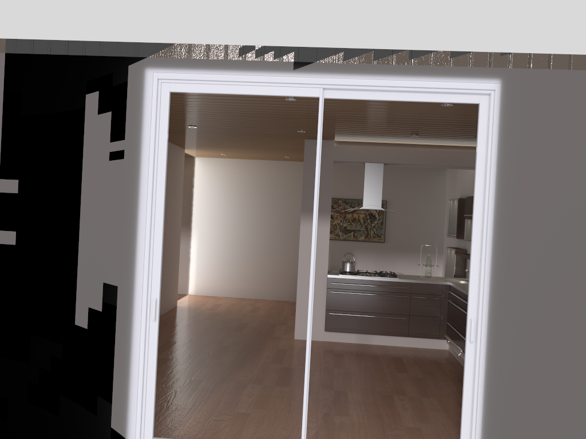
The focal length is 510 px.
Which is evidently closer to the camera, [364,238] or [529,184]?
[529,184]

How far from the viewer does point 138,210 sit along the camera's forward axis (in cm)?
346

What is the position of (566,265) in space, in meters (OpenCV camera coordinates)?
(1.75, 0.30, 3.25)

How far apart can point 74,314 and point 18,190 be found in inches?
37.2

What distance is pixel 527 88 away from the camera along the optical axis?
3.26m

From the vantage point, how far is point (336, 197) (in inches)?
383

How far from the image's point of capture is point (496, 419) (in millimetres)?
3291

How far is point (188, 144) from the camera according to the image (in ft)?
26.3

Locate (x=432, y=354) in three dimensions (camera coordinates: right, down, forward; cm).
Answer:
(177, 171, 642)

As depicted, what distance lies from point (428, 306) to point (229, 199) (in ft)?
15.4

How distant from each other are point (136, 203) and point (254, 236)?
641 centimetres

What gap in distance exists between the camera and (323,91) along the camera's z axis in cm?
342

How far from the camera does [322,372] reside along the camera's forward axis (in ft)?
17.9

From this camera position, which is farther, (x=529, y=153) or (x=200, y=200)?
(x=200, y=200)

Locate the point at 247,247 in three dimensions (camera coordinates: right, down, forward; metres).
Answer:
(-0.88, 0.54, 9.86)

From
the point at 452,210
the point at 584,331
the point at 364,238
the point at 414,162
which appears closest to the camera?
the point at 584,331

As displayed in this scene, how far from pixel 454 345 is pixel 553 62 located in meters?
2.34

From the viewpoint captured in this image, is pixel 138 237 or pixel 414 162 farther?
pixel 414 162

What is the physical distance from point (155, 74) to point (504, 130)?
7.67 feet

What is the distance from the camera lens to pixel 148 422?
3495mm

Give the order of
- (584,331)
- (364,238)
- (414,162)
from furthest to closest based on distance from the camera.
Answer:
(364,238) → (414,162) → (584,331)

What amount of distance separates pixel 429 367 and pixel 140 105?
432cm

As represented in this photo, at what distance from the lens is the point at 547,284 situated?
326cm
